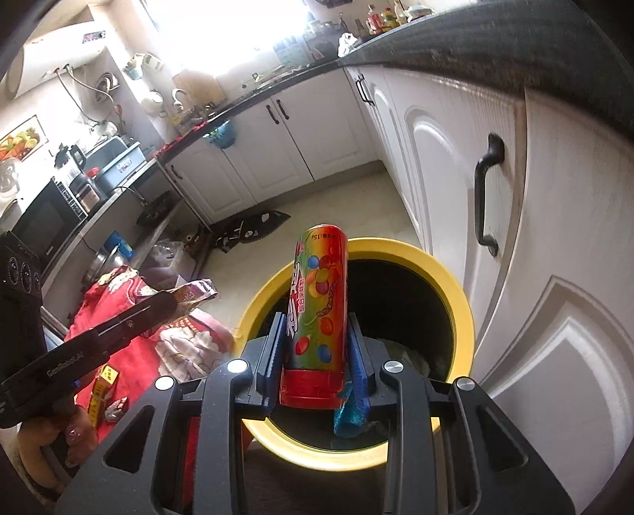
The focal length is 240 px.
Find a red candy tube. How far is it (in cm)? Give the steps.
Position in the image: (317, 313)
Edge pixels: (286, 314), (347, 319)
Apparent size = √((347 − 286)² + (319 − 314)²) = 61 px
True size ≈ 2.8 cm
Distance = focal length × true size ÷ apparent size = 240 × 2.8 ÷ 61 = 11.0 cm
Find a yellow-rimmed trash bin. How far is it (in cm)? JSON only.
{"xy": [464, 313], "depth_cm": 19.1}
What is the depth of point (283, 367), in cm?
10.1
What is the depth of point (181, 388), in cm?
6.8
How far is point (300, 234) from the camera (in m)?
1.308
